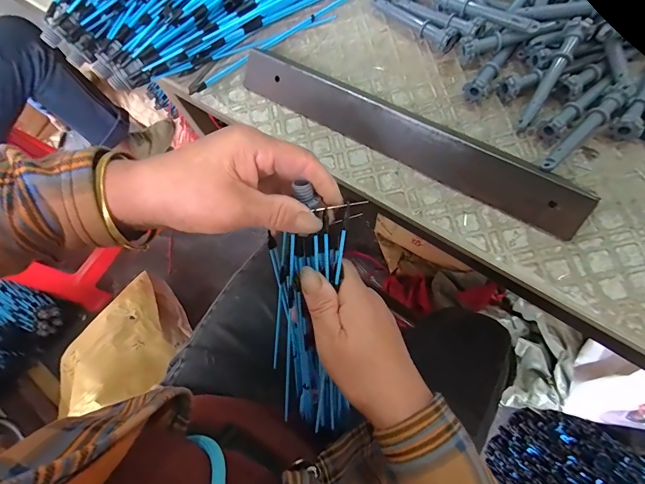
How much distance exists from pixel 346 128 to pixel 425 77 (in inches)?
3.55

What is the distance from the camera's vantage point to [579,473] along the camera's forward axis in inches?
23.28

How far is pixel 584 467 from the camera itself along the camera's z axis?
0.590 meters

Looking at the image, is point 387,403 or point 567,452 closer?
point 387,403

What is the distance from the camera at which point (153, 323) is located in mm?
850

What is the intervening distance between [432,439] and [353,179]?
0.663 feet

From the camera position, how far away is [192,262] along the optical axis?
1.122 m

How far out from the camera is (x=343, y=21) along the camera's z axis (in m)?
0.367

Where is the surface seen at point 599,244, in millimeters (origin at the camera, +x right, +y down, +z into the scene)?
(205, 2, 268)

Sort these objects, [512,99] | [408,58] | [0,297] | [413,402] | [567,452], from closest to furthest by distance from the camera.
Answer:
[413,402]
[512,99]
[408,58]
[567,452]
[0,297]

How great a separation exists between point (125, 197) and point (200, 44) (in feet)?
0.699

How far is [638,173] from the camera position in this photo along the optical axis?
28.0 centimetres

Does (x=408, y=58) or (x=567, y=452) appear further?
(x=567, y=452)

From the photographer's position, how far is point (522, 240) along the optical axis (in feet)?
0.904

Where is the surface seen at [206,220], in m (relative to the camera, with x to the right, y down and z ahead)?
(-0.070, -0.013, 0.212)

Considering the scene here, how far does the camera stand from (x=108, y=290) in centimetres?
110.9

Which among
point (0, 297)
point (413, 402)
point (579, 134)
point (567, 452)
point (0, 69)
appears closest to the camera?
point (413, 402)

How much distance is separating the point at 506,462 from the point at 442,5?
0.896m

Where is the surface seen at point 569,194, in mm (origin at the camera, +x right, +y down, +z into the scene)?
(177, -34, 258)

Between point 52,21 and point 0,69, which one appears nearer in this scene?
point 52,21

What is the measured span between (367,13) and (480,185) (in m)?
0.220

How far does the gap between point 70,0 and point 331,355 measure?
0.395 m

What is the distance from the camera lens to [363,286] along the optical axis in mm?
263
